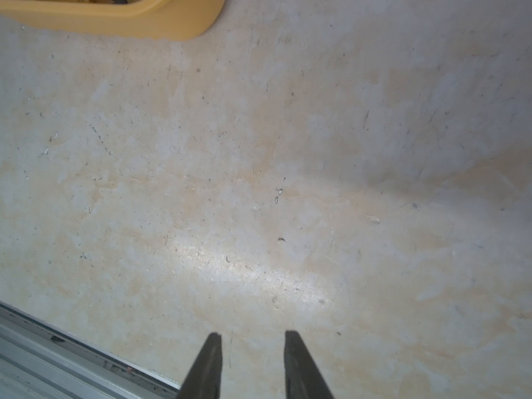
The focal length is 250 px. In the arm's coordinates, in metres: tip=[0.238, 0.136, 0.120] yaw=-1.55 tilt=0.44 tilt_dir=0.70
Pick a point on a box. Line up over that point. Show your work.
Box: pixel (150, 18)
Spot straight below the gripper: (295, 242)
Offset right in the picture: about -0.083 m
Offset up in the picture: about 0.141 m
Picture right, in the arm's axes = (cos(yaw), sin(yaw)) = (cos(-1.55), sin(-1.55)) = (0.021, -1.000)
Picture up, in the arm's axes = (-sin(yaw), cos(yaw)) = (1.000, 0.021)
Move = offset right * picture right + offset up * picture up = -0.083 * (0.021, -1.000) + 0.141 * (1.000, 0.021) = (0.139, 0.086) m
Target = tip + move = (0.238, 0.136) + (0.139, 0.086) = (0.377, 0.222) m
Distance to move = sqrt(0.139^2 + 0.086^2) = 0.163 m
Lined up to begin with (within 0.02 m)? 0.163 >= 0.02, so no
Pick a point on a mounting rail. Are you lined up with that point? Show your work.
Mounting rail: pixel (19, 343)
Spot straight below the gripper: (295, 242)
Offset right in the picture: about -0.347 m
Offset up in the picture: about -0.156 m
Picture right, in the arm's axes = (cos(yaw), sin(yaw)) = (cos(-1.55), sin(-1.55)) = (0.021, -1.000)
Picture up, in the arm's axes = (-sin(yaw), cos(yaw)) = (1.000, 0.021)
Move = offset right * picture right + offset up * picture up = -0.347 * (0.021, -1.000) + (-0.156) * (1.000, 0.021) = (-0.163, 0.344) m
Target = tip + move = (0.238, 0.136) + (-0.163, 0.344) = (0.075, 0.480) m
Distance to move = sqrt((-0.163)^2 + 0.344^2) = 0.381 m
Lined up (within 0.02 m)? 0.381 >= 0.02, so no
